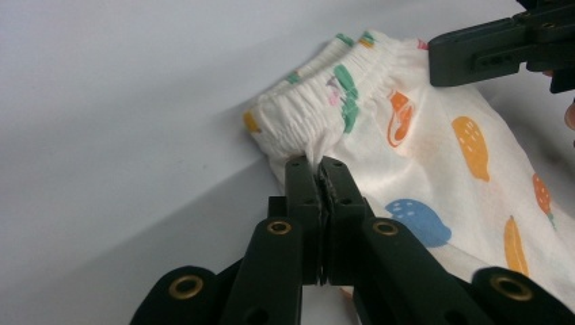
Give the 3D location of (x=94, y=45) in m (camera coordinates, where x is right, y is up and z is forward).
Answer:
(-0.077, 0.047, 0.116)

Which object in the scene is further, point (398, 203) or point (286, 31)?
point (286, 31)

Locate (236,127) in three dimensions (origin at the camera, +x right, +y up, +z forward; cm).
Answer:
(-2.1, 1.5, 12.3)

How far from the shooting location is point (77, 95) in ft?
0.346

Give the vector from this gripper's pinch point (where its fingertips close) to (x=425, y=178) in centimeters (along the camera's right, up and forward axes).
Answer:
(5.0, 0.1, 1.4)

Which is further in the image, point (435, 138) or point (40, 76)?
point (435, 138)

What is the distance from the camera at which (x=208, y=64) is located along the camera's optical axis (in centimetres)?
13.2

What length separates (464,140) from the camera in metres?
0.147

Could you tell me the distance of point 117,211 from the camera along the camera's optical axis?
0.093m

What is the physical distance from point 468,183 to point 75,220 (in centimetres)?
14.9

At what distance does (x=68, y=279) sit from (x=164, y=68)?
8.4 cm

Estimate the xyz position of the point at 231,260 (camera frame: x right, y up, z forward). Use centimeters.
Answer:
(-1.9, -3.3, 10.0)

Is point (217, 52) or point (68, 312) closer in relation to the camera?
point (68, 312)

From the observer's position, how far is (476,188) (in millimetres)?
133

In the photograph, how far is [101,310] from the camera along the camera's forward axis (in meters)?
0.081

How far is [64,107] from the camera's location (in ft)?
0.334

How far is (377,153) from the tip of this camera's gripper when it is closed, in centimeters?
3.0

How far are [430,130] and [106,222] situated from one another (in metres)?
0.140

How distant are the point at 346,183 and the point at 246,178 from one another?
1.78 inches

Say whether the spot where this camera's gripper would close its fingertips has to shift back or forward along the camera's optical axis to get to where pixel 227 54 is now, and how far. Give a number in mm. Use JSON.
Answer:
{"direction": "forward", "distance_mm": 25}

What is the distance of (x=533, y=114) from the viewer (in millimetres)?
219

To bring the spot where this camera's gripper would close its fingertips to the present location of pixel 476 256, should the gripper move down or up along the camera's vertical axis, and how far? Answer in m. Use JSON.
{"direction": "down", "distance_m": 0.027}

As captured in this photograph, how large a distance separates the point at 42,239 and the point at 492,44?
194mm

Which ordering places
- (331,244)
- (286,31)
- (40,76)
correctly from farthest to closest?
(286,31) → (40,76) → (331,244)

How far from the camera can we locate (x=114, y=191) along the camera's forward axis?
3.77 inches

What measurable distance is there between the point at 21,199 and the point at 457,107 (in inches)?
7.57

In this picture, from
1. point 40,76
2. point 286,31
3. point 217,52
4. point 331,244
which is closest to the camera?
point 331,244
